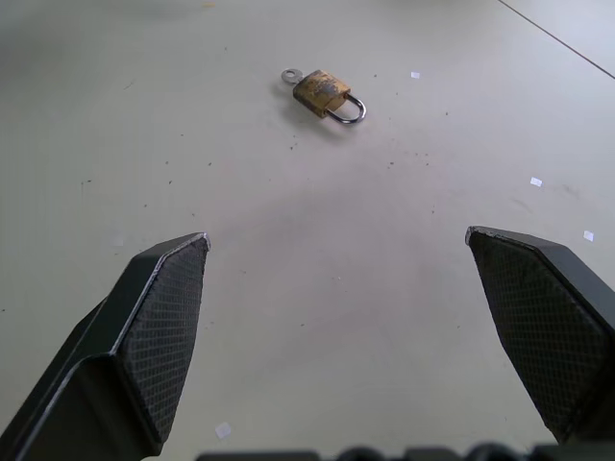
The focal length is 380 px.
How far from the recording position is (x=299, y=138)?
20.0 cm

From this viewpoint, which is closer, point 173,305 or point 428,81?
point 173,305

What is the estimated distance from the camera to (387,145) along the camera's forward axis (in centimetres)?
19.9

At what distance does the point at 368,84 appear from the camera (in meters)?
0.219

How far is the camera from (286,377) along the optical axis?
12.9 cm

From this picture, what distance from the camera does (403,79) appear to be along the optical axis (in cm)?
22.1

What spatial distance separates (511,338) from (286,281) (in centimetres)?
8.7

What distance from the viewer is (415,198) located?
0.595 ft

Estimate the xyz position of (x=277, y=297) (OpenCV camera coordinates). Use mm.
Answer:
(-10, 26, 147)

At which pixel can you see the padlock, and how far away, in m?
(326, 94), 0.211 m

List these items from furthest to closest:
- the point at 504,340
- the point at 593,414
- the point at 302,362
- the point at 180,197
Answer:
the point at 180,197
the point at 302,362
the point at 504,340
the point at 593,414

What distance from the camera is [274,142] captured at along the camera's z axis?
0.198 metres

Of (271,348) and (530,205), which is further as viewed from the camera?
(530,205)

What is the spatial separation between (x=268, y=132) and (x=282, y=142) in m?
0.010

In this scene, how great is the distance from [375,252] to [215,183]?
8.2 centimetres

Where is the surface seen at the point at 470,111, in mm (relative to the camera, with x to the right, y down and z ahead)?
(93, -66, 210)

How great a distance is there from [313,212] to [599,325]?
0.125 m

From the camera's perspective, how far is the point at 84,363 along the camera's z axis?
0.183 ft
